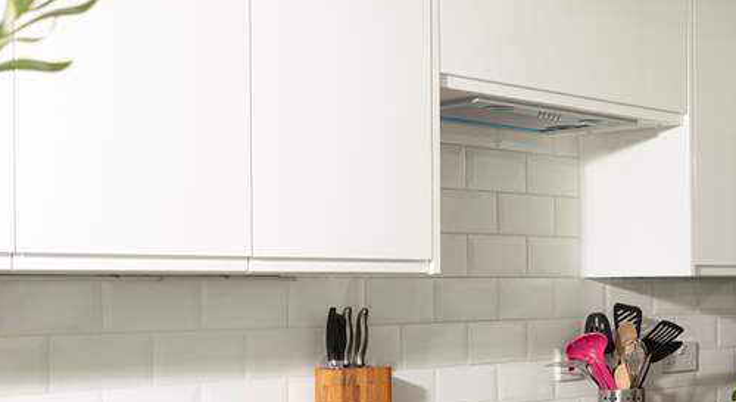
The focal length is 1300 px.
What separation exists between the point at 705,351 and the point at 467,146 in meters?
1.18

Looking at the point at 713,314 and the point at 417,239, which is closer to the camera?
the point at 417,239

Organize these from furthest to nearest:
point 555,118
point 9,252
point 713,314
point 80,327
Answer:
point 713,314, point 555,118, point 80,327, point 9,252

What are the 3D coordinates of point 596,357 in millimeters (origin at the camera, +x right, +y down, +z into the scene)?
(584, 400, 3275)

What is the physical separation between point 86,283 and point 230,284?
32 centimetres

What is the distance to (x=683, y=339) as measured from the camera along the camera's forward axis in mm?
3812

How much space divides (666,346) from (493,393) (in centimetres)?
48

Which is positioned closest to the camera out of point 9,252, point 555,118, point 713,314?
point 9,252

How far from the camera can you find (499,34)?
9.28 ft

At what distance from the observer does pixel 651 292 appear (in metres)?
3.73

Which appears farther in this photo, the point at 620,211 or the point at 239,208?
the point at 620,211

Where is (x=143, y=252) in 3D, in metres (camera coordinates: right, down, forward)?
(-0.37, 0.09, 2.28)

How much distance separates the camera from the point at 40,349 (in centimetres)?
252

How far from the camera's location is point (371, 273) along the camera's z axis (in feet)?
8.55

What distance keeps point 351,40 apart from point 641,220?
3.77ft

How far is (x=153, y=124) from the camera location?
2.29m

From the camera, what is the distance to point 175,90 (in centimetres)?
232

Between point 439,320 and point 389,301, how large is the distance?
18cm

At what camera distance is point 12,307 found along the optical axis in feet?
8.17

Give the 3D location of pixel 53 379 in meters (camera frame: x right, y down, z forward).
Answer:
(-0.58, 0.34, 2.53)

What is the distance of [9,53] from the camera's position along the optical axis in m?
2.09

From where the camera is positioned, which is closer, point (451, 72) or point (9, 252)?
point (9, 252)

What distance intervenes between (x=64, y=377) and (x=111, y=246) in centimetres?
43
